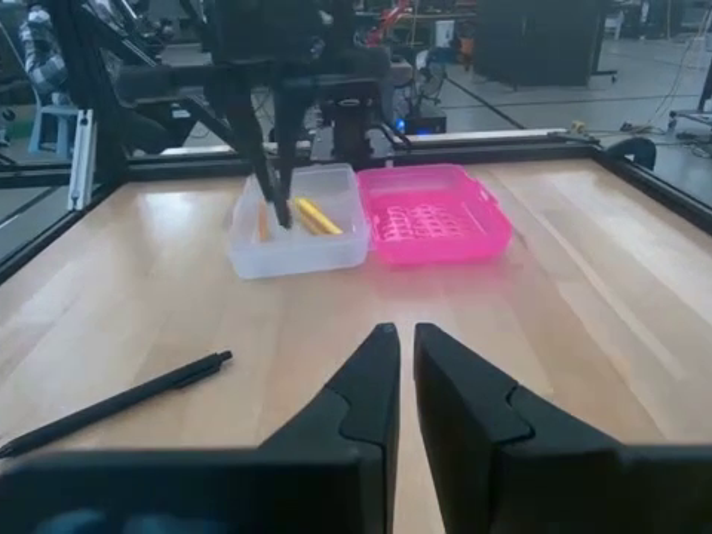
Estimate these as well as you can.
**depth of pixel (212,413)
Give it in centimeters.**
That's 28.5 cm.

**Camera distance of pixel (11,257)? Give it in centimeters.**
Roughly 48.7 cm.

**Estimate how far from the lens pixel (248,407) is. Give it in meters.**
It's roughly 0.289 m from the lens.

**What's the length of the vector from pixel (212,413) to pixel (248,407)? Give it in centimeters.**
About 2.1 cm, straight-line.

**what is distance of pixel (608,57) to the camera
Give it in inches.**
I'd say 180.5 in.

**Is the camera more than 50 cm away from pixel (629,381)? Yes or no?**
no

